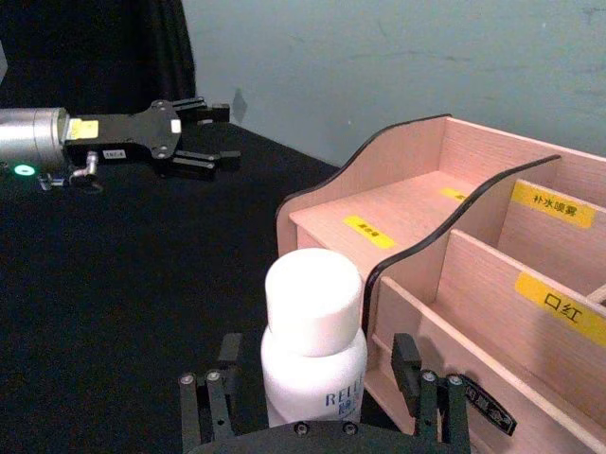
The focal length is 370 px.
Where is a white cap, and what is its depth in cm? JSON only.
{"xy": [312, 284], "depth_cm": 13.2}
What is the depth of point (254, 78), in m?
0.72
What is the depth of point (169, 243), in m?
0.42
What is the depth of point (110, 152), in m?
0.33
